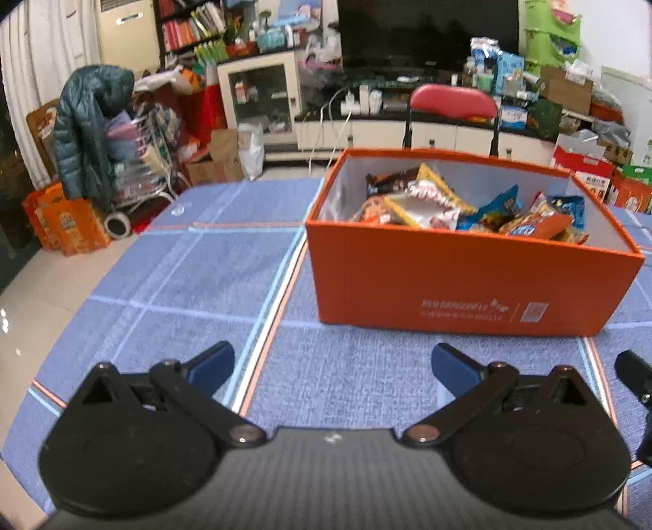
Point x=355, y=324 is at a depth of 26.4 centimetres.
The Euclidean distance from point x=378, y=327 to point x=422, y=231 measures 10.7 centimetres.
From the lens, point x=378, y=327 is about 26.3 centimetres away.
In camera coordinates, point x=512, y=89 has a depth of 112.5 centimetres.
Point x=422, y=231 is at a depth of 18.8 centimetres.
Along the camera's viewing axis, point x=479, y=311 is 22.3 centimetres out.
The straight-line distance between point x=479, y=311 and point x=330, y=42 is 185.2 centimetres.
